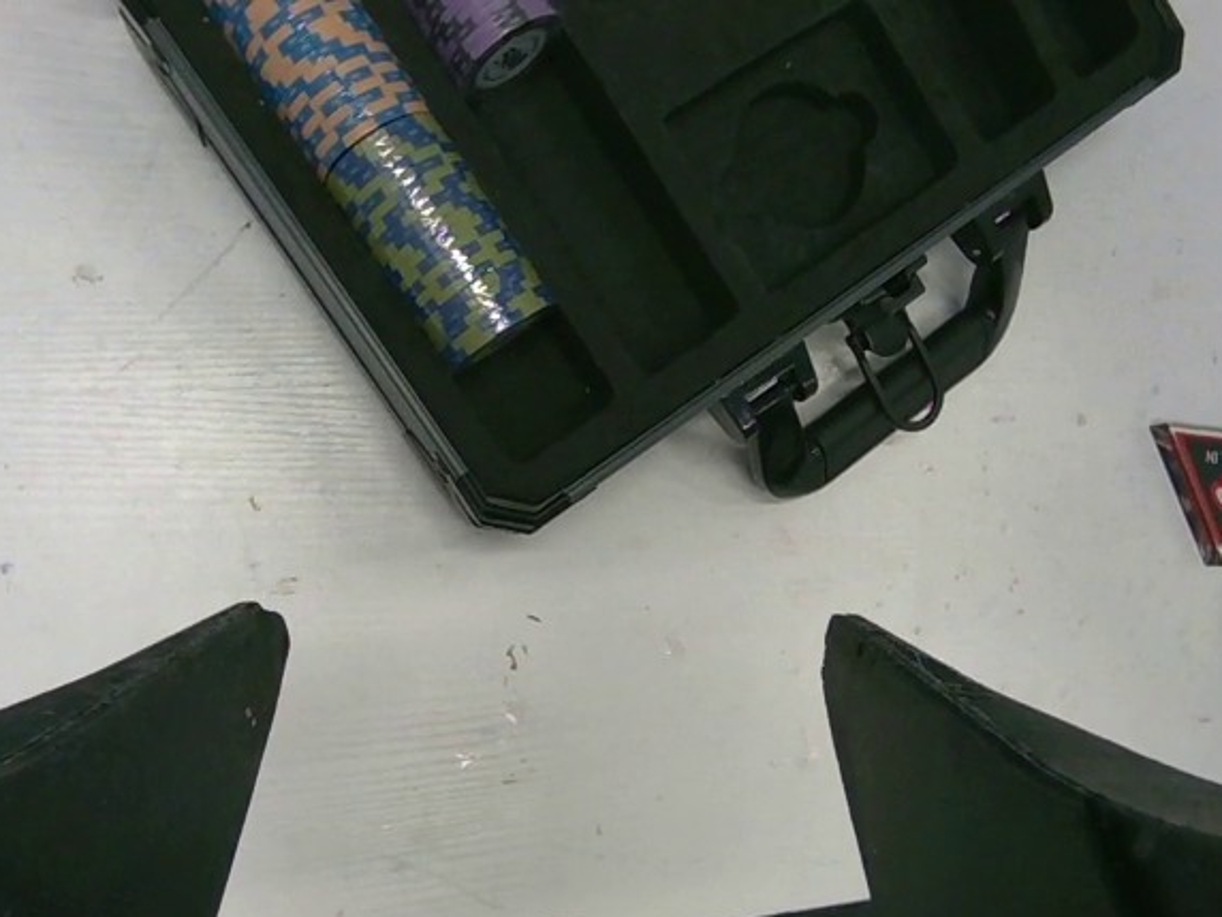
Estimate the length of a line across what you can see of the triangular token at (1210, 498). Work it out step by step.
True size ≈ 5.9 cm
Endpoints: (1203, 560), (1218, 430)
Apparent size = √((1218 − 1203)² + (560 − 430)²) = 131 px
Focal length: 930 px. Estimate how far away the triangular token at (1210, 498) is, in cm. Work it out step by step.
Distance = focal length × true size / apparent size = 930 × 5.9 / 131 = 41.9 cm
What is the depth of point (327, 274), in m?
0.271
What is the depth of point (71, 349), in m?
0.300
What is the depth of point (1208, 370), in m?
0.421
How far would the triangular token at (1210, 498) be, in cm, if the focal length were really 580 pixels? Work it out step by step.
Distance = focal length × true size / apparent size = 580 × 5.9 / 131 = 26.1 cm
